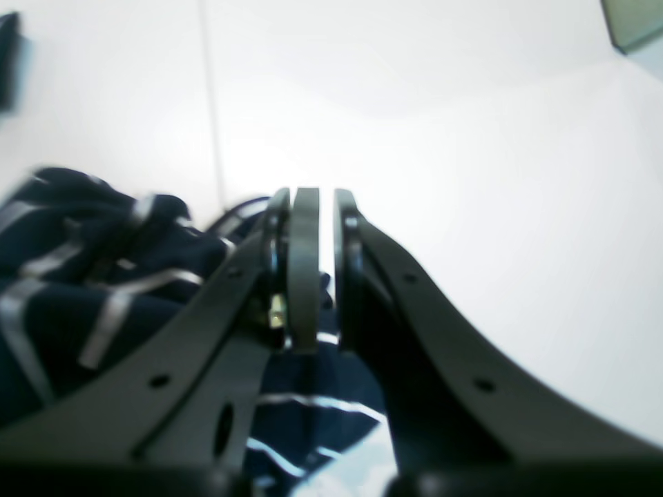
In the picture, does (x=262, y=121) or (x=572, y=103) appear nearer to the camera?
(x=262, y=121)

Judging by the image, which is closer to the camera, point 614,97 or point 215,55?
point 215,55

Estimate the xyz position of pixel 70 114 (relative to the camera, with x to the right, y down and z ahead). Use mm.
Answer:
(-136, -70, 192)

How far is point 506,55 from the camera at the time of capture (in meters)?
0.295

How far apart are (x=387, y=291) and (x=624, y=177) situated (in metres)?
0.343

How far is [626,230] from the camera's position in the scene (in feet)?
1.039

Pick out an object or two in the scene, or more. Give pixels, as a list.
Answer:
- t-shirt (50,310)

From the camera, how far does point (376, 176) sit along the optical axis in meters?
0.246

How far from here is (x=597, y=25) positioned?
0.337m

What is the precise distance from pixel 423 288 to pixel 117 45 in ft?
0.716

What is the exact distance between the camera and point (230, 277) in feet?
0.278

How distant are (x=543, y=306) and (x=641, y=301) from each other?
105 millimetres

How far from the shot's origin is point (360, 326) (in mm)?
95

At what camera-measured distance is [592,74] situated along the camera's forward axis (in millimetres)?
326

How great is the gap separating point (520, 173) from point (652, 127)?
168mm

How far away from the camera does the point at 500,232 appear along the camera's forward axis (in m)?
0.273

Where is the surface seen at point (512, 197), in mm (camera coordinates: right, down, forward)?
(131, -37, 280)
